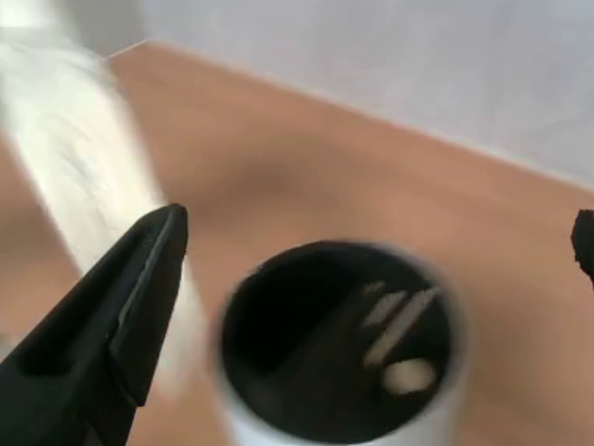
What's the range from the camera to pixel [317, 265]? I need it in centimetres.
Maybe 33.5 cm.
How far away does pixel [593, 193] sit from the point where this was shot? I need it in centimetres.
Looks like 63.1 cm.
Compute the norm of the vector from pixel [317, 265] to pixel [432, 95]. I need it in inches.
It comes to 18.7 in.
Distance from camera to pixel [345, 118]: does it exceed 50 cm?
yes
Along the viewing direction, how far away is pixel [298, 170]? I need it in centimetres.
Approximately 79.5 cm.
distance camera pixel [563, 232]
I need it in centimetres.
It's roughly 60.6 cm from the lens.
